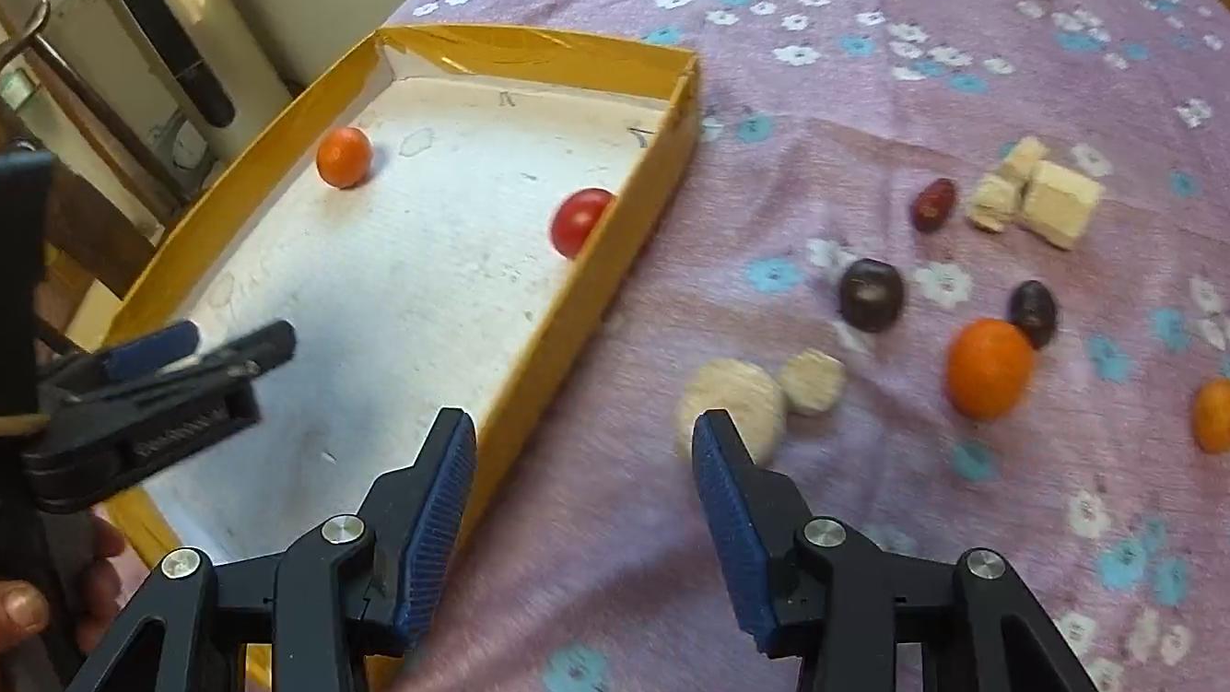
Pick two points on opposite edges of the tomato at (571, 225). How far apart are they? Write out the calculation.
True span ~ 3.0 cm
Edges: (557, 249), (596, 188)
Span in the image = sqrt((596 - 557)**2 + (249 - 188)**2) = 72 px
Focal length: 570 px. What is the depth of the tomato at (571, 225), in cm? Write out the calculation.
Distance from the camera = focal length * true span / span in the image = 570 * 3.0 / 72 = 23.8 cm
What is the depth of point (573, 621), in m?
0.157
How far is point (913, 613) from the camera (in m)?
0.061
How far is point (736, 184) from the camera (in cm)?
25.0
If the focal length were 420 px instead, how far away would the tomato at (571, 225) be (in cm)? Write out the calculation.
Distance from the camera = focal length * true span / span in the image = 420 * 3.0 / 72 = 17.5 cm
